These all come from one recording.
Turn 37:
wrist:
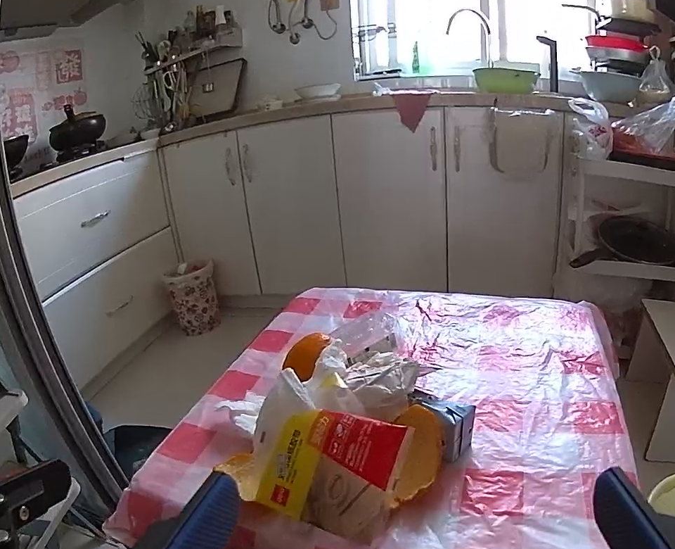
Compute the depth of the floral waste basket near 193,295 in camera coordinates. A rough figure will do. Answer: ~1613 mm.
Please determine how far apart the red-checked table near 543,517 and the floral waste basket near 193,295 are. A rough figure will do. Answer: ~1522 mm.
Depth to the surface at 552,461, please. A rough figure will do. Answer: ~338 mm.
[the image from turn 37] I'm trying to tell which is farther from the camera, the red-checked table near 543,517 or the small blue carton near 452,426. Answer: The small blue carton.
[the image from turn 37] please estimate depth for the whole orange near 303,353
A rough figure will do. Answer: ~469 mm.
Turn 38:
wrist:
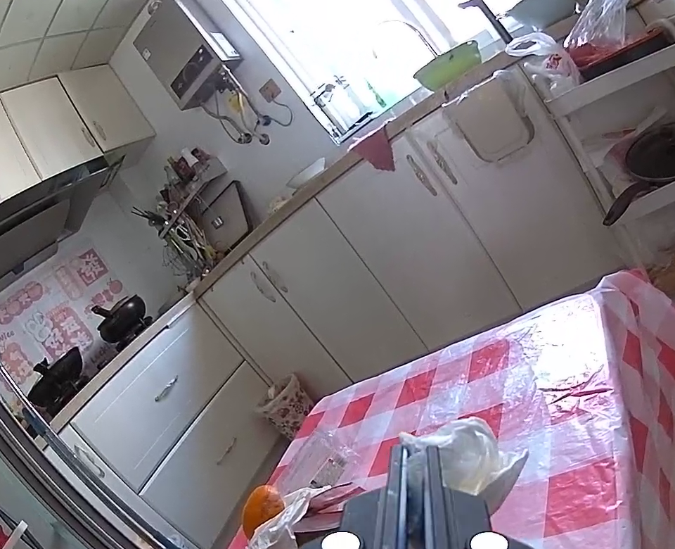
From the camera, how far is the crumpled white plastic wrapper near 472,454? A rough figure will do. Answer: ~122 mm.
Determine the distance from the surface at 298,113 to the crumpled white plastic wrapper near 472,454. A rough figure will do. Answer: ~1925 mm.
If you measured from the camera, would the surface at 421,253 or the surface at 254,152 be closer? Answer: The surface at 421,253.
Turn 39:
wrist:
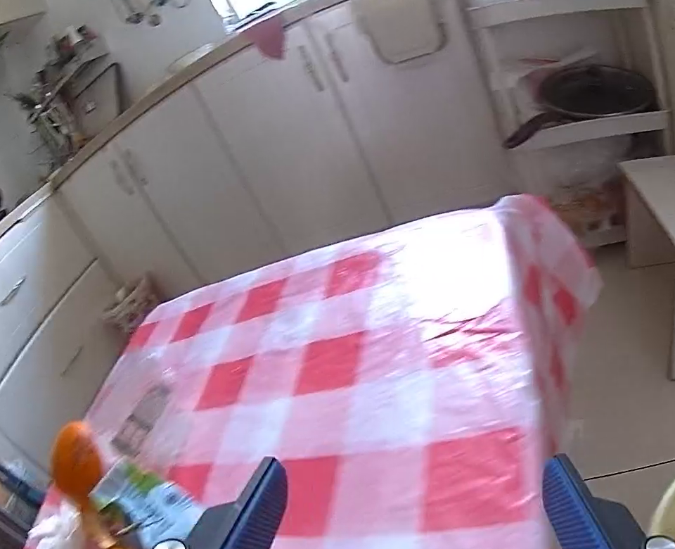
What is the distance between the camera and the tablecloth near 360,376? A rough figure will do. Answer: ~299 mm.
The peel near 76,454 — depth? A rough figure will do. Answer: ~287 mm.
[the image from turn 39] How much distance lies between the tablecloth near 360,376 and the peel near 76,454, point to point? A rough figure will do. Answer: ~245 mm.
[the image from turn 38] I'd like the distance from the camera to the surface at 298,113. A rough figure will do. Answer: ~1864 mm.
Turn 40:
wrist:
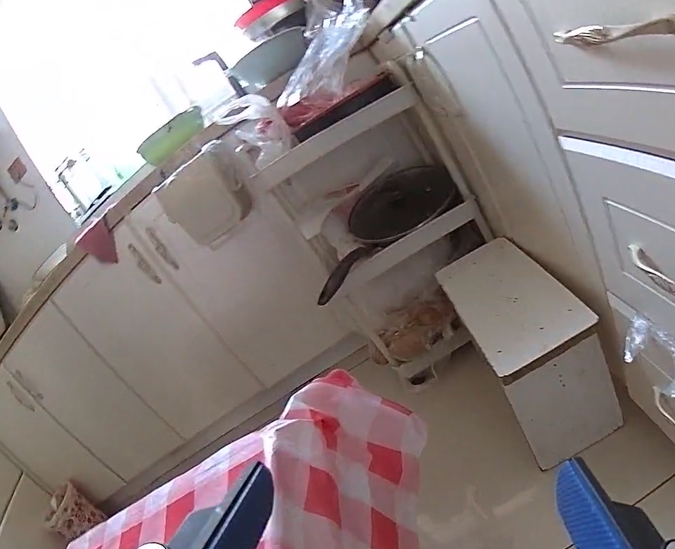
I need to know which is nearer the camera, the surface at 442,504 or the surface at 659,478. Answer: The surface at 659,478.
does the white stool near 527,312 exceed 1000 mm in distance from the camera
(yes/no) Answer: No.
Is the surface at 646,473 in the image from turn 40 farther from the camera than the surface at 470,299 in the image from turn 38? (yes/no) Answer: No.
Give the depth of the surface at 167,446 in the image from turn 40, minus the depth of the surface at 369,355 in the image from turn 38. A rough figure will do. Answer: -254 mm.
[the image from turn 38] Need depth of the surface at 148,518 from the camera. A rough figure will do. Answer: ~1185 mm.
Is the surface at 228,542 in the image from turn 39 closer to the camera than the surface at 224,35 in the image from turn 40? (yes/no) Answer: Yes.
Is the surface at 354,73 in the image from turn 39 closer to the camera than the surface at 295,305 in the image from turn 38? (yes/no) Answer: Yes.
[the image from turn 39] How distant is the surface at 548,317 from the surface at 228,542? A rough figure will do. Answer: ~436 mm.
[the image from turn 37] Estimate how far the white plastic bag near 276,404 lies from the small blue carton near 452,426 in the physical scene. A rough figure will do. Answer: ~160 mm.
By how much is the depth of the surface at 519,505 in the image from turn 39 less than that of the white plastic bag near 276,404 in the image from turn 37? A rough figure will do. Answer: 212 mm.
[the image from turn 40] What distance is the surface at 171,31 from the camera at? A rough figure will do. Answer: ~1434 mm.
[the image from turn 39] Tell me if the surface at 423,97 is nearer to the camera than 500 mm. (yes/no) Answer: No.
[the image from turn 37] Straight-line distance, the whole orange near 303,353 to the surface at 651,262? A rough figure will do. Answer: ~1042 mm.
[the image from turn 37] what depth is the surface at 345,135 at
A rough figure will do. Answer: ~1395 mm.
